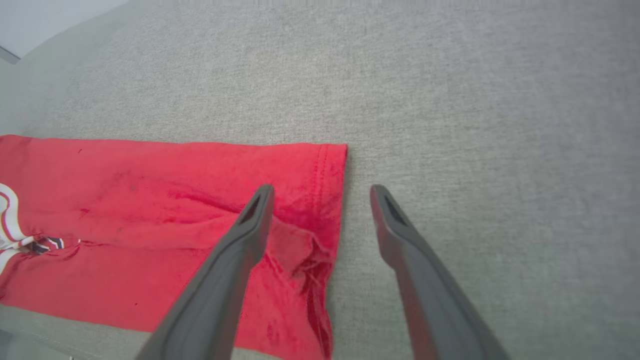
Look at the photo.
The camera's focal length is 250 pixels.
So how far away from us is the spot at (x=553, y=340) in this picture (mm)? The spot at (x=553, y=340) sits about 110 mm away.
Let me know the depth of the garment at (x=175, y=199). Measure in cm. Estimated at 17.4 cm.
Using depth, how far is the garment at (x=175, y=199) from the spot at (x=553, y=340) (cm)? roughly 23.5 cm
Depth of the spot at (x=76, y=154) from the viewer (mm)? That's 218 mm.
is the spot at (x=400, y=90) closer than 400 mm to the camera Yes
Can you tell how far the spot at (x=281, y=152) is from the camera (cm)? Roughly 16.1 cm from the viewpoint.
